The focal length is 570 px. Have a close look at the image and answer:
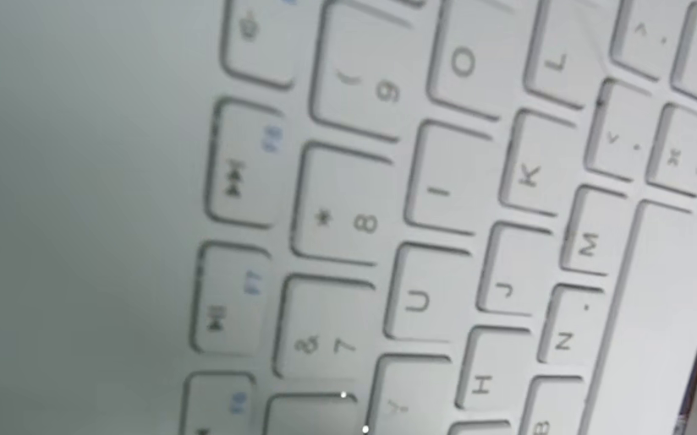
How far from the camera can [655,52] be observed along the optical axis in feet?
0.32

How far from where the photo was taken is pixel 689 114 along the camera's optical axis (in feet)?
0.34

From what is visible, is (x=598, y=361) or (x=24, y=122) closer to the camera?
(x=24, y=122)

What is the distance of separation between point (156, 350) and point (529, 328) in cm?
5.9

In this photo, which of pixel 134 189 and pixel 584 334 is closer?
pixel 134 189

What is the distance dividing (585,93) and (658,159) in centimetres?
2.1

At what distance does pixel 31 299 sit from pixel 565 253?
0.255 ft

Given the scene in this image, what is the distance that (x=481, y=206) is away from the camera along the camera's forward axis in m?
0.09

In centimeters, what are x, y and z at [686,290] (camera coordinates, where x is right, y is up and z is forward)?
(6.9, -1.4, 10.9)

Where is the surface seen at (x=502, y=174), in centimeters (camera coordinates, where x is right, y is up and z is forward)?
(2.4, 0.6, 8.8)

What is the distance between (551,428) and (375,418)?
3.8 centimetres

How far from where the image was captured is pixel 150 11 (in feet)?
0.22

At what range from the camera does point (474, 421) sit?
9.1 cm

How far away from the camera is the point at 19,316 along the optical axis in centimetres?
6.4

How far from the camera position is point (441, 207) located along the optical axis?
0.08 m

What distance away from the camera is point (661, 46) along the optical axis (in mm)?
97

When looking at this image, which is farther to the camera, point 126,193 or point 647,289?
point 647,289

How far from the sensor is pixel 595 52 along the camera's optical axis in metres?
0.09

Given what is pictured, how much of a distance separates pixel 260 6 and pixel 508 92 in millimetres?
37

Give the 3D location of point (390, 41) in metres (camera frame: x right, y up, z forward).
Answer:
(0.006, 0.021, 0.079)
